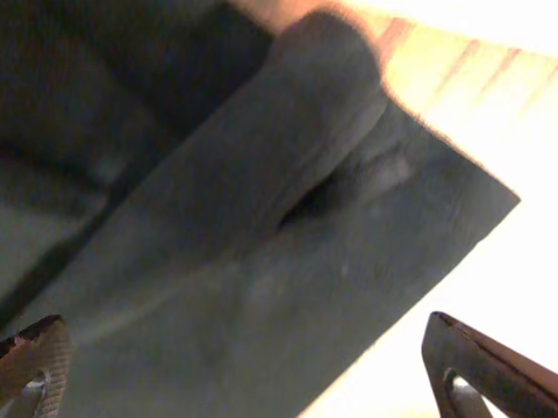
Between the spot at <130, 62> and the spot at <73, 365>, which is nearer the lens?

the spot at <130, 62>

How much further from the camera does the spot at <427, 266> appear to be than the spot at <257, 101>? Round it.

2 cm

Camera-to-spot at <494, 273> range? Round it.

15 cm

